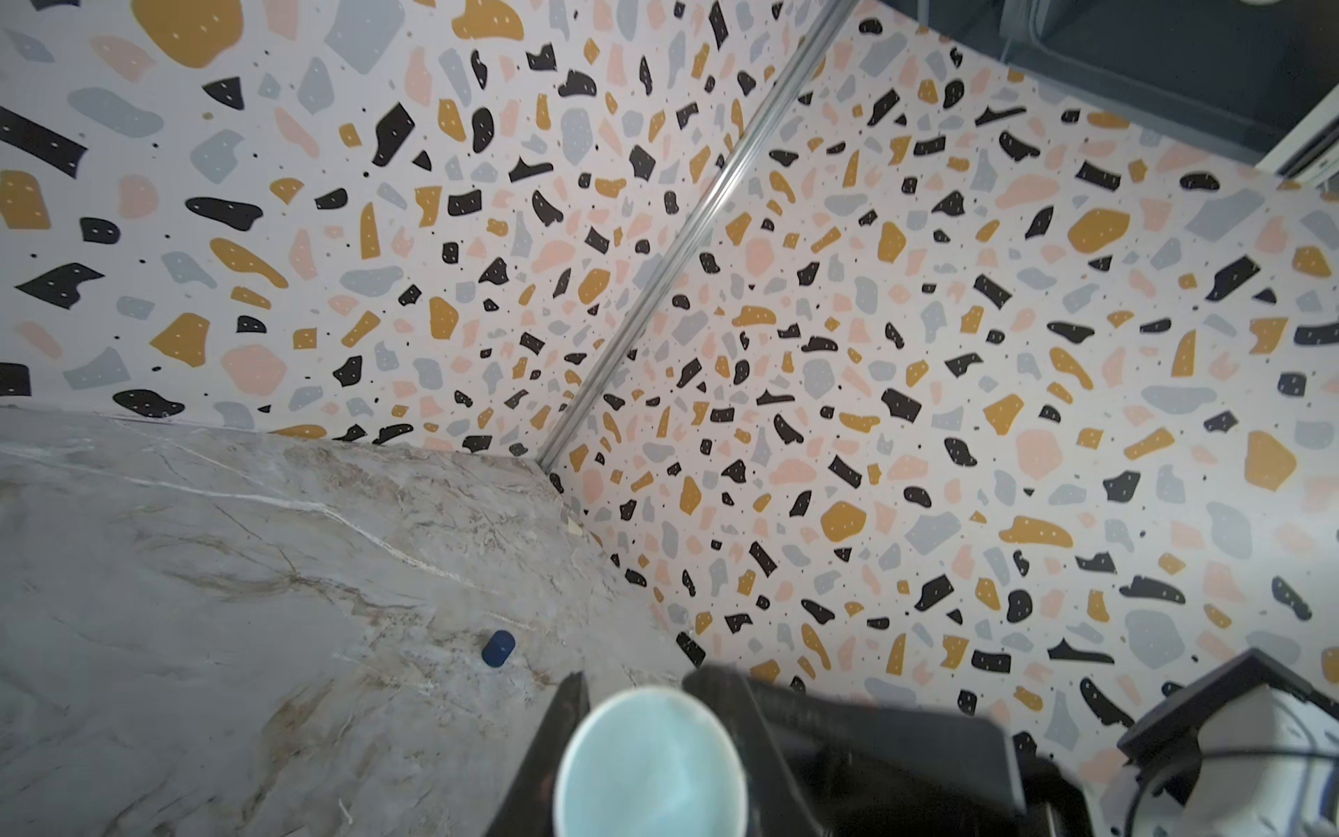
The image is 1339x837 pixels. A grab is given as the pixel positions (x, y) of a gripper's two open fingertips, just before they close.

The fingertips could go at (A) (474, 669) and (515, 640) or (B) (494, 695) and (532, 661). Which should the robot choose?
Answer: A

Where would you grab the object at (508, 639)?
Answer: [[477, 640], [512, 668]]

